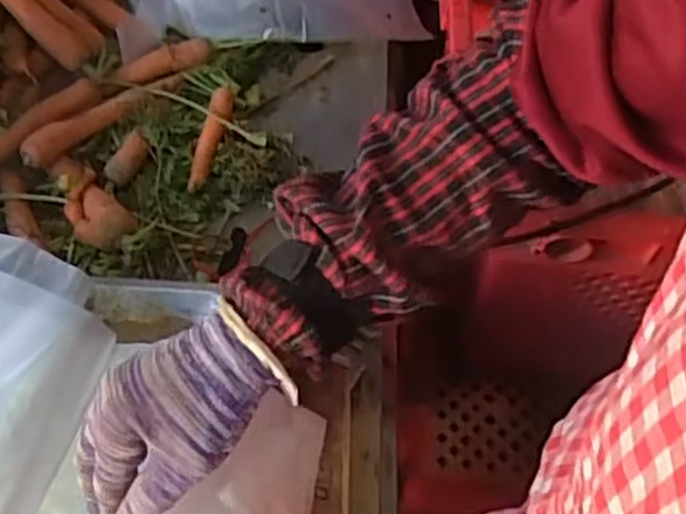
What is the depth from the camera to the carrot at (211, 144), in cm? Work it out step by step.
Opposite edges: (225, 86), (193, 192)
Physical size across the line of sight: about 10.6 cm
Size in pixels = sqrt((225 - 193)^2 + (192 - 86)^2) = 111 px
Focal length: about 810 px
Depth = focal length * physical size / size in pixels = 810 * 10.6 / 111 = 77.4 cm
